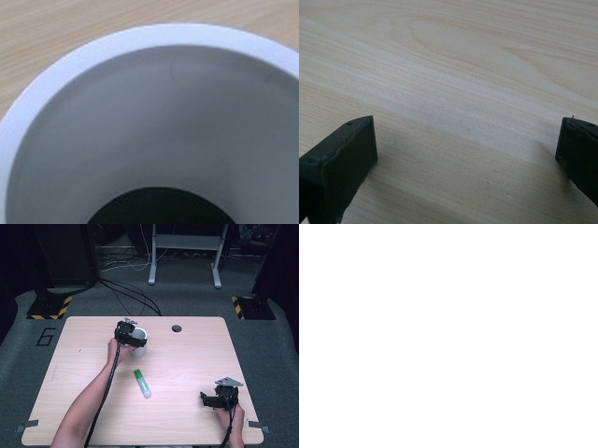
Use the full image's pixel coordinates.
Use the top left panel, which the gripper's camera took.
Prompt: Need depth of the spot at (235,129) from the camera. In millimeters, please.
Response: Approx. 112 mm

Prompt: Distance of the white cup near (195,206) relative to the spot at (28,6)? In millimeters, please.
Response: Approx. 164 mm

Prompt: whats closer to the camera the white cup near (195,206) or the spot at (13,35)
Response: The white cup near (195,206)

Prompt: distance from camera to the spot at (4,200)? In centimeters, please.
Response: Approx. 7.8 cm

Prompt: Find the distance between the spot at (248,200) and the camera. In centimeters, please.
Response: Approx. 12.6 cm

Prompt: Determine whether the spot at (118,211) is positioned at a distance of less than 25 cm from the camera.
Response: Yes

